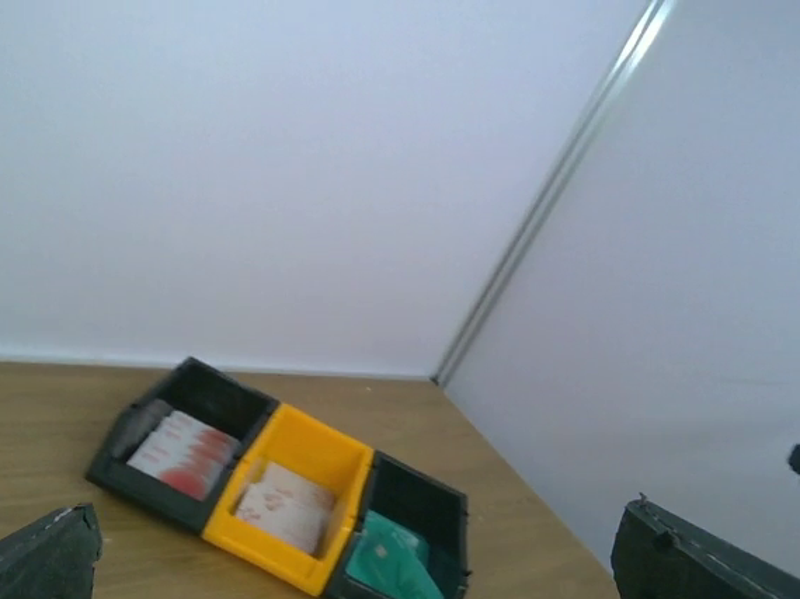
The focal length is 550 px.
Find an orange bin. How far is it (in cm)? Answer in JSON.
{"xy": [299, 442], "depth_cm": 64.2}
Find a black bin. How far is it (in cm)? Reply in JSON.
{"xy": [421, 504], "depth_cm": 64.2}
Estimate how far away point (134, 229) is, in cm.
63.2
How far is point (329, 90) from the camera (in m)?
0.651
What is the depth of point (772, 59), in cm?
68.6
